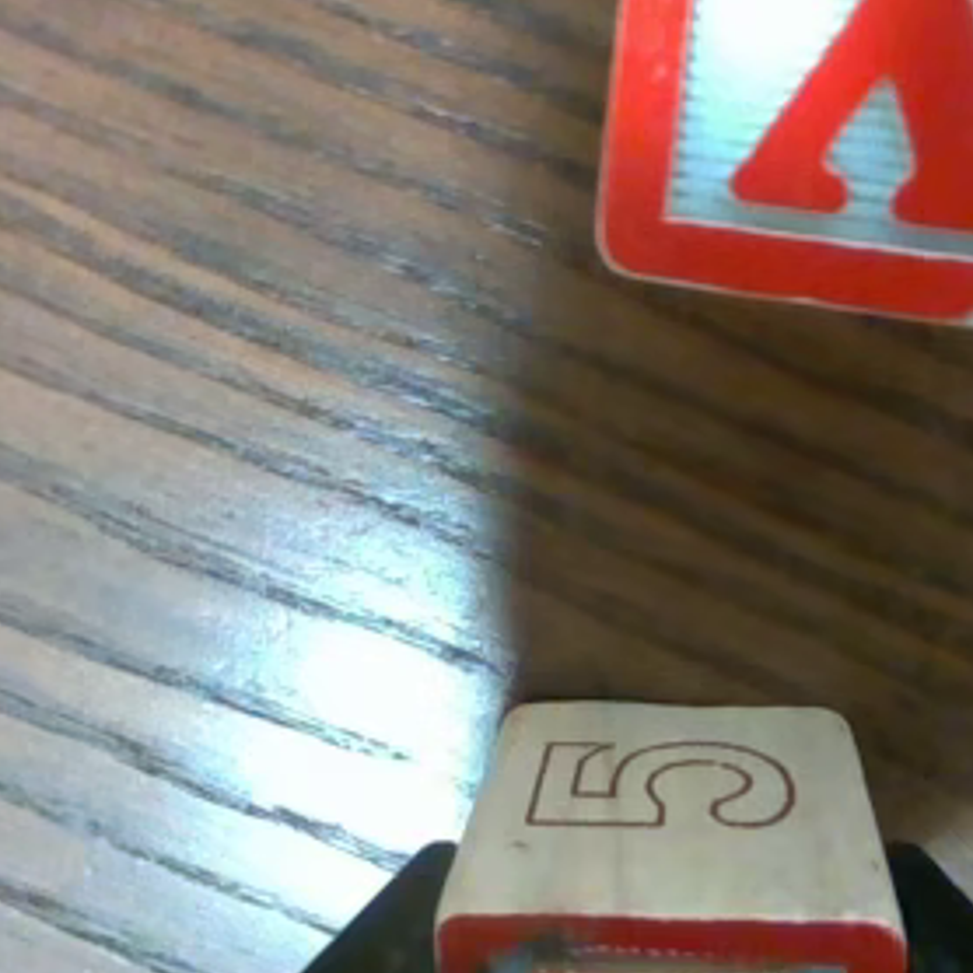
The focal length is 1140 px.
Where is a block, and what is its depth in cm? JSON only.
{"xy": [670, 946], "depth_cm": 7.2}
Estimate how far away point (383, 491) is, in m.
0.097
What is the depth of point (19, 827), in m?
0.109
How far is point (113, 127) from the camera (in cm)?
9.0
